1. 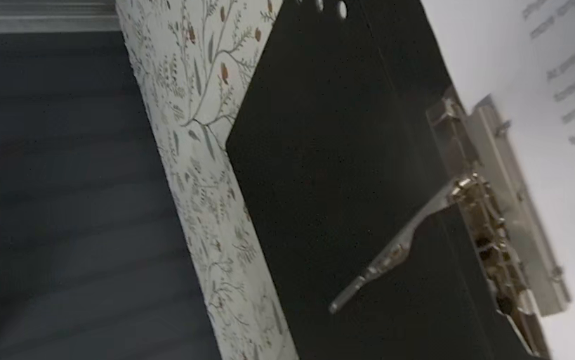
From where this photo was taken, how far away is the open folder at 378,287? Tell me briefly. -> 247 millimetres or so.
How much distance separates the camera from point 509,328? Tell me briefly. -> About 163 millimetres.
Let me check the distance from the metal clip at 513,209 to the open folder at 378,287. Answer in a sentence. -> They're about 107 millimetres apart.
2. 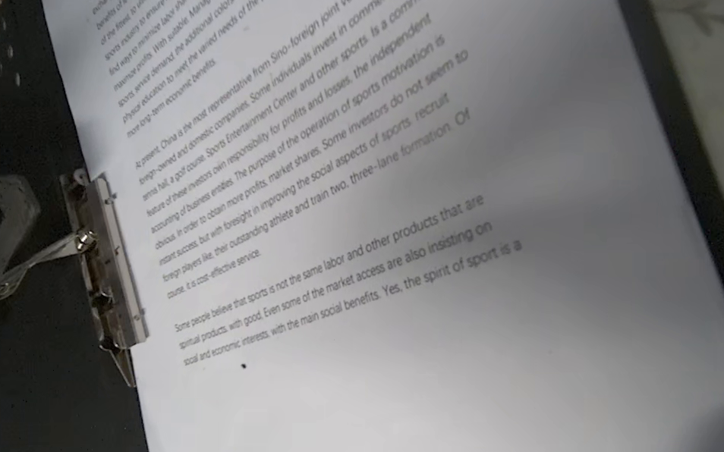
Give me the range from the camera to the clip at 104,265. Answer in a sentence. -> That's 233 millimetres.
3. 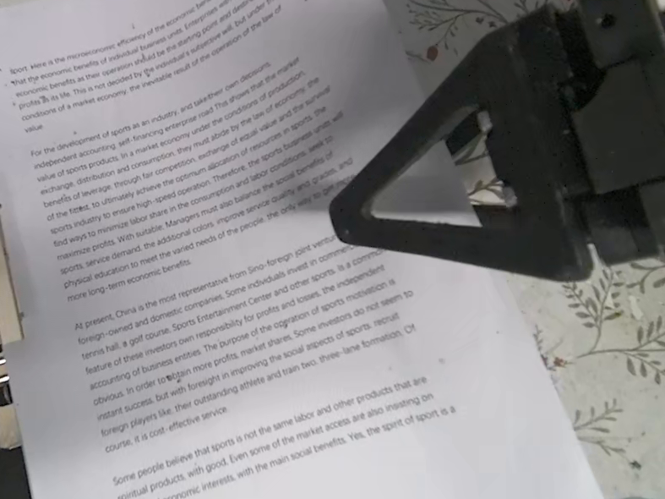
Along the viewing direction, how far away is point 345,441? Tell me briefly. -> 259 millimetres from the camera.
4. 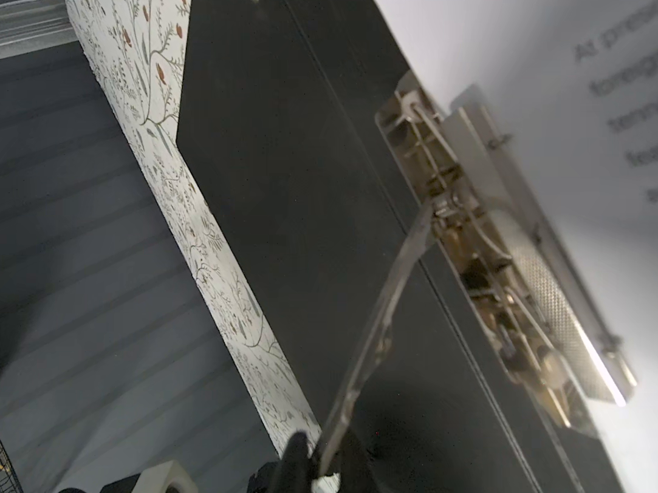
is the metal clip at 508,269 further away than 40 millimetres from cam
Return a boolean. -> true
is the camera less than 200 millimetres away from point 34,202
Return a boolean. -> false
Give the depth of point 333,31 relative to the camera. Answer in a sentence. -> I'd say 122 millimetres.
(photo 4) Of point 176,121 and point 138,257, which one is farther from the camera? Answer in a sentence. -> Point 138,257 is the farther one.
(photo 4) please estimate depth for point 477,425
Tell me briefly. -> Approximately 155 millimetres.
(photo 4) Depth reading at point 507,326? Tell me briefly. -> Roughly 115 millimetres from the viewpoint.
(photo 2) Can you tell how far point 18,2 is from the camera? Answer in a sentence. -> I'd say 275 millimetres.
